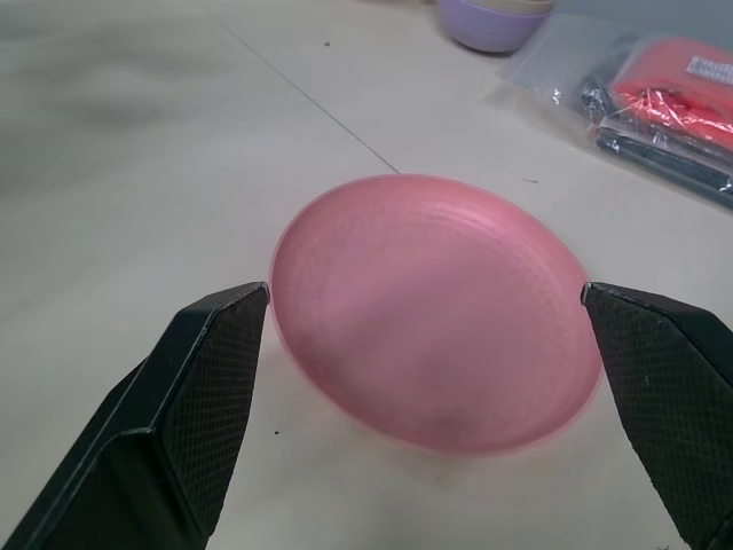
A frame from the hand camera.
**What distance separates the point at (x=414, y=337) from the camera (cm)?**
26.8 centimetres

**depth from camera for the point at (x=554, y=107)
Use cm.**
43.6 centimetres

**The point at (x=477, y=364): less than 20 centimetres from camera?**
No

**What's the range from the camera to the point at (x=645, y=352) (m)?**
0.079 metres

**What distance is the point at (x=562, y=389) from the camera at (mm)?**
242 millimetres

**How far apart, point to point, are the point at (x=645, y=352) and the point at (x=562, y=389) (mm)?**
180 millimetres

